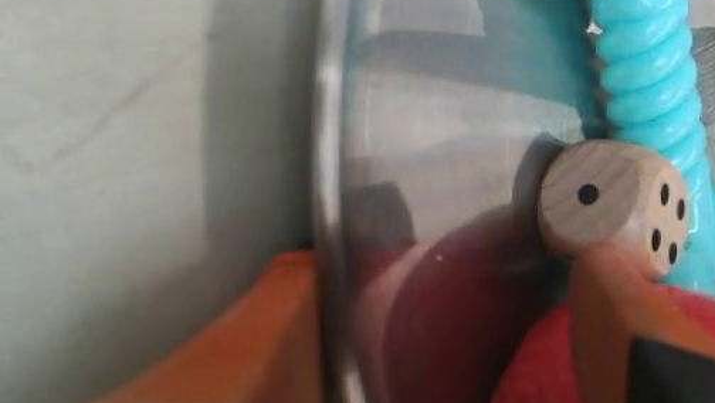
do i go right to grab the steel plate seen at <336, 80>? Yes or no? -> no
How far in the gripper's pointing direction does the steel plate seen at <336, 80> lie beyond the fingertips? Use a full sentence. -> Projected onto the approach axis, the distance from the fingertips to the steel plate seen at <336, 80> comes to 1.4 cm.
